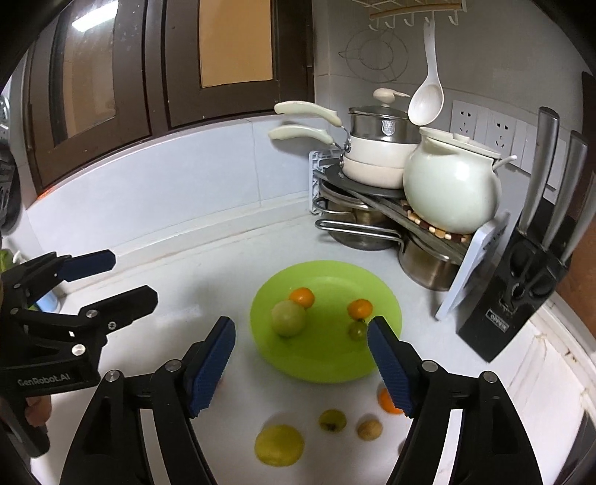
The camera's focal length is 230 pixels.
the dark green fruit at (358,330) distance from lens = 11 inches
point (269,249) depth from viewpoint = 19 inches
point (240,350) ↔ the dark green fruit at (358,330) distance = 6 inches
distance between point (214,135) and point (282,291) = 13 inches
